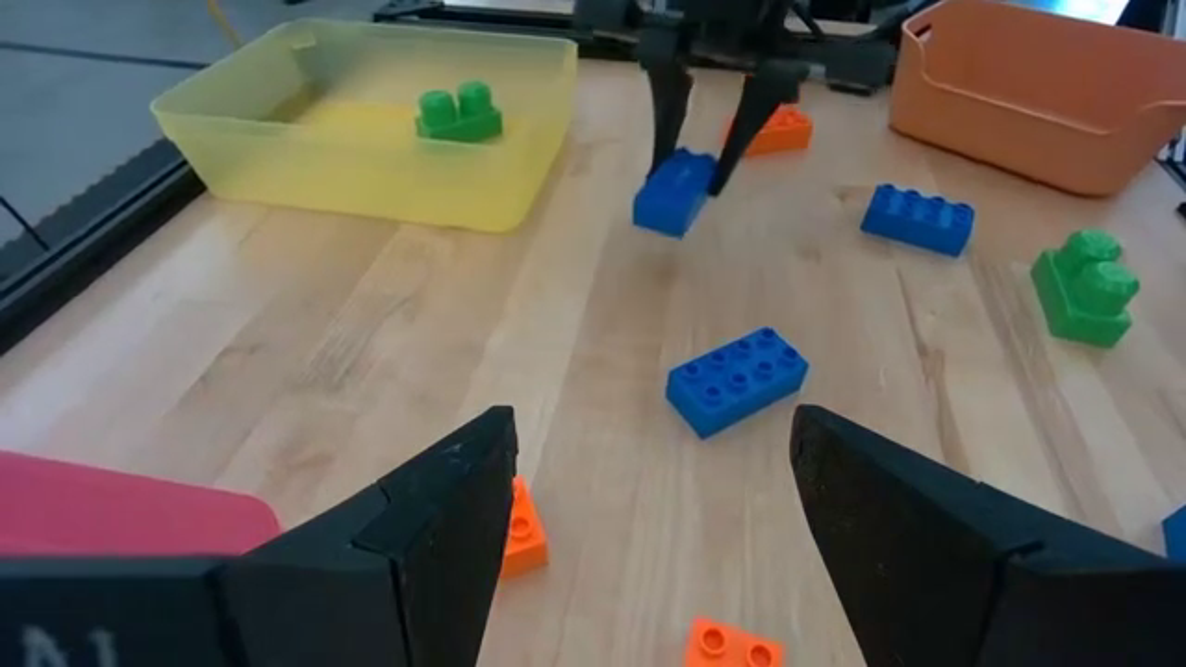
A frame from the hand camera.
Is the list [the orange block @ (525, 554), the blue block @ (751, 371)] already sorted by image x from smallest to largest, with x growing rightward?
Answer: yes
To wedge a folded napkin into the gap between the green block @ (467, 119) and the blue block @ (751, 371), which side of the green block @ (467, 119) should it go against, from the camera's view: left or right?
Answer: right
If a grayscale depth render shows close things white and distant things black, which would be whiter, the blue block @ (751, 371) or the green block @ (467, 119)?
Answer: the blue block
